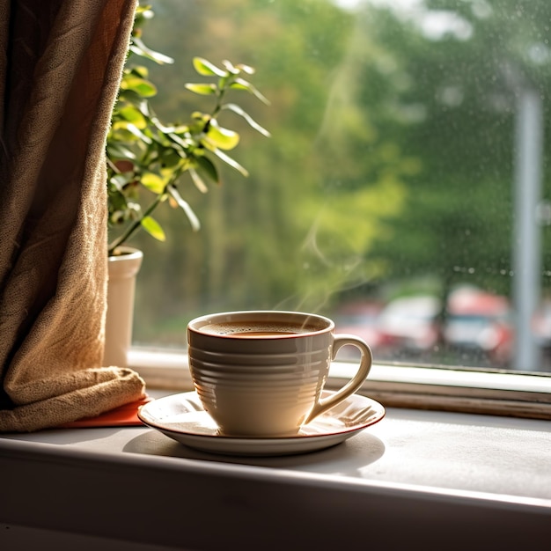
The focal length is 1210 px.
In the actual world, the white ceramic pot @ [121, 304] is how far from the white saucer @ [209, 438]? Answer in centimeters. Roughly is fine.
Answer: 21 centimeters
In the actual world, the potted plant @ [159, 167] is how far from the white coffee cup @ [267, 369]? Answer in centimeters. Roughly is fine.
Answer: 31 centimeters
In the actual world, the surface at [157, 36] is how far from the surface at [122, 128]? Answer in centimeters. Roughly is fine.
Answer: 14 centimeters
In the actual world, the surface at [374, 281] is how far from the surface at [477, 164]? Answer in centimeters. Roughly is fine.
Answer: 13 centimeters
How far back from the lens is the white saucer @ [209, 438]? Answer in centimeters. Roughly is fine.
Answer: 75 centimeters
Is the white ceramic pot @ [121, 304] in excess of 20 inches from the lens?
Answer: yep
